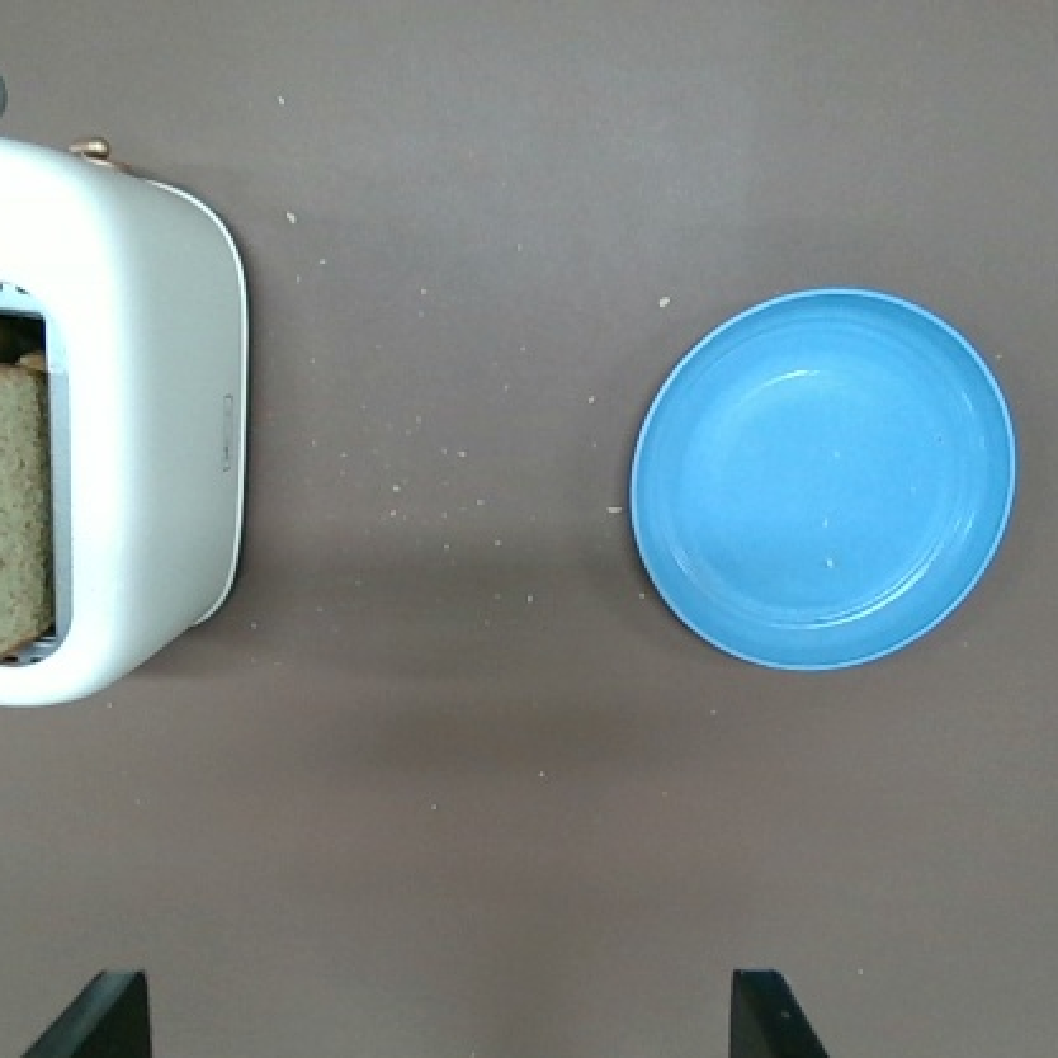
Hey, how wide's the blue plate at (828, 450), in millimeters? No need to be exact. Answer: 197 millimetres
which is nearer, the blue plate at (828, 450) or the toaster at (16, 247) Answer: The toaster
